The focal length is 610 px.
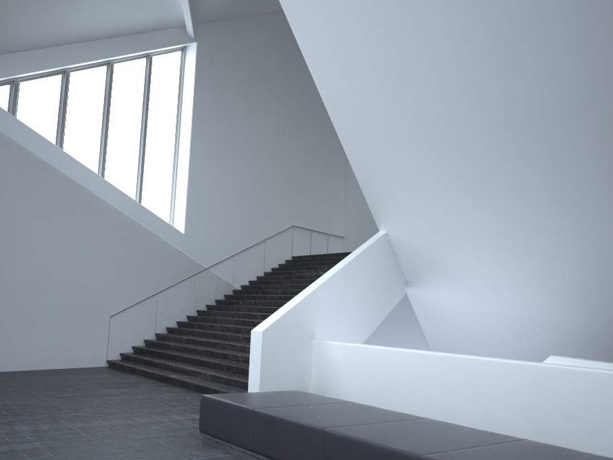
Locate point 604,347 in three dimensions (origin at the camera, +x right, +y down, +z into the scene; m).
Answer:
(6.03, 2.39, 12.51)

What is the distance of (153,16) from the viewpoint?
16.4 meters

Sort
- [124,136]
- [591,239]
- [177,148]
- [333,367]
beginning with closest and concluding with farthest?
[591,239]
[333,367]
[124,136]
[177,148]

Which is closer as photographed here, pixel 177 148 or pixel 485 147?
pixel 485 147

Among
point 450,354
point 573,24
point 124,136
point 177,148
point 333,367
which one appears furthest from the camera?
point 177,148

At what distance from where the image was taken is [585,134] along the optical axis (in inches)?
346

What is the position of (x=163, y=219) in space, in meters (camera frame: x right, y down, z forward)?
(-4.22, -0.30, 17.91)

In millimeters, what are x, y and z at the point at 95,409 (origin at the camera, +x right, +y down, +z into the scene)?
(-3207, 2720, 9168)

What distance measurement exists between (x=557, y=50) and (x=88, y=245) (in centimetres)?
1153

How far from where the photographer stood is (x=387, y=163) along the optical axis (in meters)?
13.0

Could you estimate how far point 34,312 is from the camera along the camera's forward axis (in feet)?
45.6

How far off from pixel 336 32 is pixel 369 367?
592cm

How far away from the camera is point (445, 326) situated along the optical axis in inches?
680

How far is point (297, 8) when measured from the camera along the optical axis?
36.7 ft

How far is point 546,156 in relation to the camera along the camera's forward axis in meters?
9.63

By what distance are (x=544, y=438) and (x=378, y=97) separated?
6519 millimetres

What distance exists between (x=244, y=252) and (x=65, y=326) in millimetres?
6695

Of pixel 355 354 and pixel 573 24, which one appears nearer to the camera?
pixel 573 24

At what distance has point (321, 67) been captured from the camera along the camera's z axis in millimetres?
12057

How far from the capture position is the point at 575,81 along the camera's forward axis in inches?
325

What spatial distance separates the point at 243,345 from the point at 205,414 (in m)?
5.96

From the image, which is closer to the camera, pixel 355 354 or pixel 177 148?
pixel 355 354

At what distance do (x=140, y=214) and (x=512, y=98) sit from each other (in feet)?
34.8
